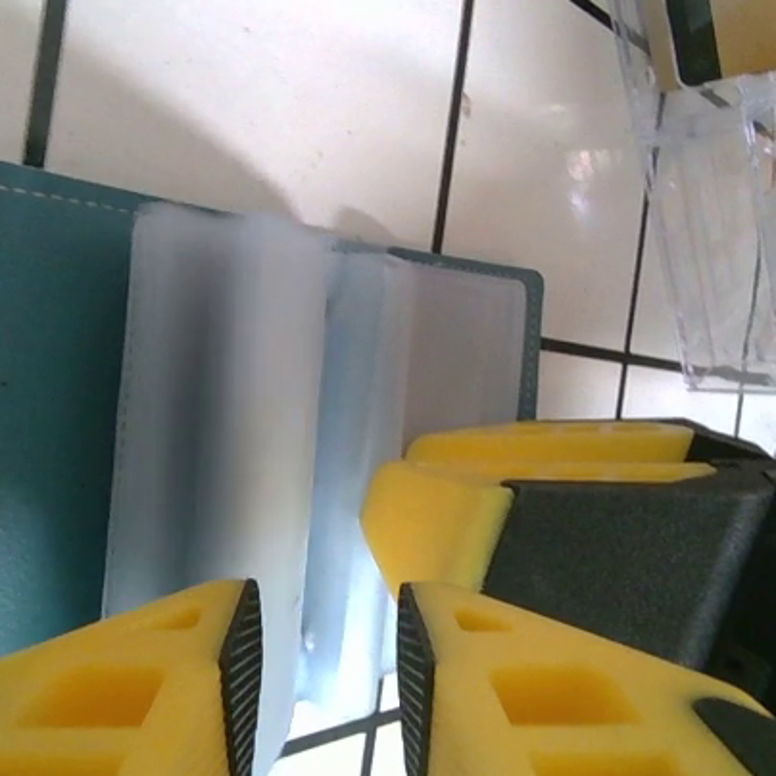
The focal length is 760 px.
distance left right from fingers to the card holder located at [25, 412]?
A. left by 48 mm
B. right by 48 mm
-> A
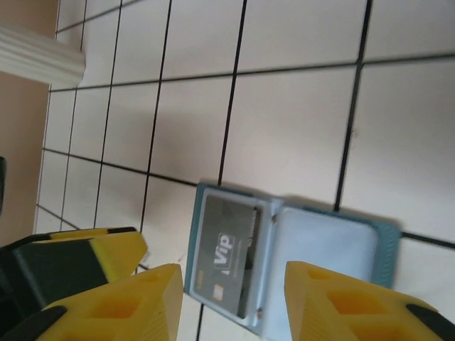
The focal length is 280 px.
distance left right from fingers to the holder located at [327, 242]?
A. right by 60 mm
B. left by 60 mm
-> A
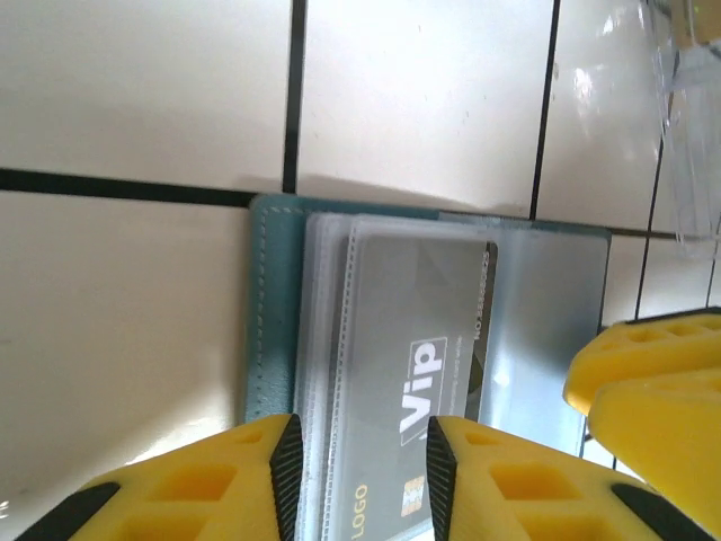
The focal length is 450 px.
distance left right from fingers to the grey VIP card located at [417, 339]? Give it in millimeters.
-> right by 15 mm
